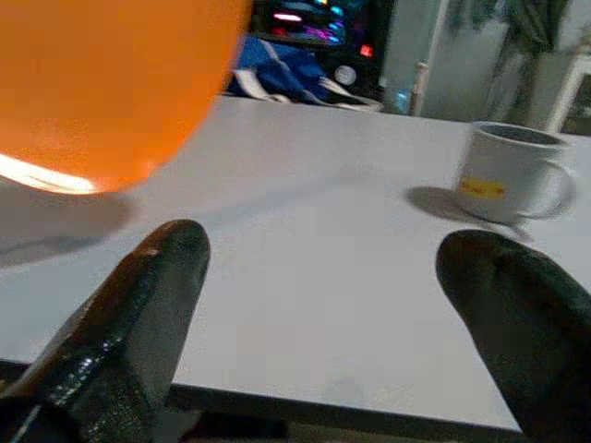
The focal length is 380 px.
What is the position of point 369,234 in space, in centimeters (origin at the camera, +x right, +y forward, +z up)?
(5.7, 29.0, -1.3)

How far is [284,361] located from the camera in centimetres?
17.2

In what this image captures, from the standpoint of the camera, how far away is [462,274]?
0.09 metres

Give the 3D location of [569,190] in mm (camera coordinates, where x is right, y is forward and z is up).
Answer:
(214, 291, 22)

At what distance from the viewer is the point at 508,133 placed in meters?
0.37

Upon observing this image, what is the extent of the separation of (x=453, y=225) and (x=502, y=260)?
0.26 m

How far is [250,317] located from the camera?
19.6cm

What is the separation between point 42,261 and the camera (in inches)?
8.70

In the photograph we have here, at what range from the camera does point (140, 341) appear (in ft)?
0.20

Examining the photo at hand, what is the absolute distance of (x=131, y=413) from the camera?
6.1 centimetres

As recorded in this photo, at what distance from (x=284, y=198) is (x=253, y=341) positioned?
0.17 m

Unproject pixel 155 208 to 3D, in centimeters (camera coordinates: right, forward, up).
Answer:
(-11.2, 29.5, 0.8)

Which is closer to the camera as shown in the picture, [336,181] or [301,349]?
[301,349]

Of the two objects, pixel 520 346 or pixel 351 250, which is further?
pixel 351 250

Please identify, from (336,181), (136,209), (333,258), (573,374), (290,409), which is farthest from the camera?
(336,181)

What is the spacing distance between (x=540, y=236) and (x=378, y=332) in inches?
8.31

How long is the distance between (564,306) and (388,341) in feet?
0.44

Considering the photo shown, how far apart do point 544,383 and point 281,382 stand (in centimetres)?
11.5

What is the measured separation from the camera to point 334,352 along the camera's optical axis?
180 millimetres

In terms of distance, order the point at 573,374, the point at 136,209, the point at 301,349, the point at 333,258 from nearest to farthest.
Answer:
1. the point at 573,374
2. the point at 301,349
3. the point at 333,258
4. the point at 136,209

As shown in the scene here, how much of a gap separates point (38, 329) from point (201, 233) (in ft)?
0.44

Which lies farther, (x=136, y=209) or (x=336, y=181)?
(x=336, y=181)

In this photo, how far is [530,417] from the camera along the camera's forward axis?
0.07 metres
